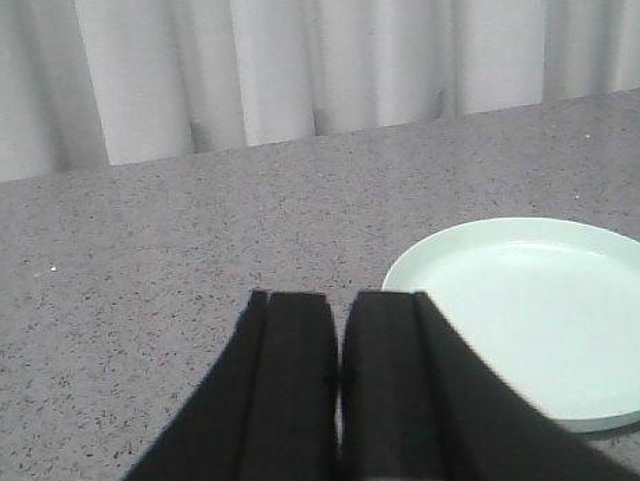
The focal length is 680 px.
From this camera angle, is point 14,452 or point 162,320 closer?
point 14,452

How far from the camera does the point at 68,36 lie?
64.9 centimetres

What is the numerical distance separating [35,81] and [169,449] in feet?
2.159

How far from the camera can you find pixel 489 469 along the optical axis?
70 millimetres

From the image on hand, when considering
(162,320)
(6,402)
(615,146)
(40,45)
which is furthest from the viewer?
(40,45)

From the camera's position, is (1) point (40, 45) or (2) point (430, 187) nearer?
(2) point (430, 187)

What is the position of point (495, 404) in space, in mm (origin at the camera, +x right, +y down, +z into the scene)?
(21, 19, 81)

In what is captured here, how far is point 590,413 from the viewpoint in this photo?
1.124ft

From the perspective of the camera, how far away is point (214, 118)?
2.334 ft

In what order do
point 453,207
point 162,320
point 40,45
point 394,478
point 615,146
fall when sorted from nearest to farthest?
point 394,478
point 162,320
point 453,207
point 615,146
point 40,45

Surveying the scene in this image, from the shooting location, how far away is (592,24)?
0.701m

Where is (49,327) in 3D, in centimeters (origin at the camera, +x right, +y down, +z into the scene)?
(-17.6, 5.6, 45.8)

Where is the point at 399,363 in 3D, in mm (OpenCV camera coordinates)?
(11, 17, 98)

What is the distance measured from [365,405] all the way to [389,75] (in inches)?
24.36

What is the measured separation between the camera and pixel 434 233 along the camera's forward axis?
0.507 m

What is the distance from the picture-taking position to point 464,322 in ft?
1.350

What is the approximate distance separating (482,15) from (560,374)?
42.9 cm

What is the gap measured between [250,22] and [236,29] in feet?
0.050

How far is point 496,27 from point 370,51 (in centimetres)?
13.2

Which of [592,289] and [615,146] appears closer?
[592,289]

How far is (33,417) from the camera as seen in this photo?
0.389 m

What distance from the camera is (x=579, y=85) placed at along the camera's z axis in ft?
2.392

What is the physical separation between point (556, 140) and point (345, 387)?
1.906ft
